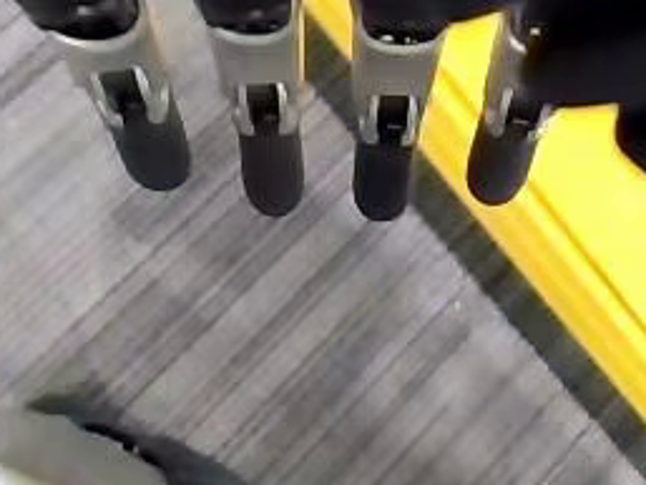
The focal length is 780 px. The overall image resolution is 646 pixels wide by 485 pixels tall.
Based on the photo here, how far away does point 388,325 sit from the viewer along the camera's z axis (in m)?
0.623

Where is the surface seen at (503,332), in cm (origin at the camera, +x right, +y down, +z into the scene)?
(15.0, 7.4, 63.9)

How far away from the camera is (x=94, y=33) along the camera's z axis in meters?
0.124

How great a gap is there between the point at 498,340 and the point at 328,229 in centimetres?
16.7

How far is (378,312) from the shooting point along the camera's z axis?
2.043 ft

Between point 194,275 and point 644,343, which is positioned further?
point 194,275

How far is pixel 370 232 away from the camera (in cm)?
62.9

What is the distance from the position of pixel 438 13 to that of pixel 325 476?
1.823ft

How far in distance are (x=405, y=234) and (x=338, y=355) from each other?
0.364ft

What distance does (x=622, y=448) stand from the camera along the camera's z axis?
643 millimetres

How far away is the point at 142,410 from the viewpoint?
1.905 ft

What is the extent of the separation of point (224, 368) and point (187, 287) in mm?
67

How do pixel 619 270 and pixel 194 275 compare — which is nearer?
pixel 619 270

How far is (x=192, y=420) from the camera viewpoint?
0.585m

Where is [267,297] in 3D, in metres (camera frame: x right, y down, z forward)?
(-0.042, 0.043, 0.608)

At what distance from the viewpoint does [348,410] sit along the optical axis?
60.8cm

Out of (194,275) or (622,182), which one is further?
(194,275)

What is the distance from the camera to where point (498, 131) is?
15.4cm

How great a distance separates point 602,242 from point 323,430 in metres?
0.281

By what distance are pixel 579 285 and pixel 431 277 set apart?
0.718 feet

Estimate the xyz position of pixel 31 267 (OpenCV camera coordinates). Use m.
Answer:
(-0.212, 0.020, 0.584)
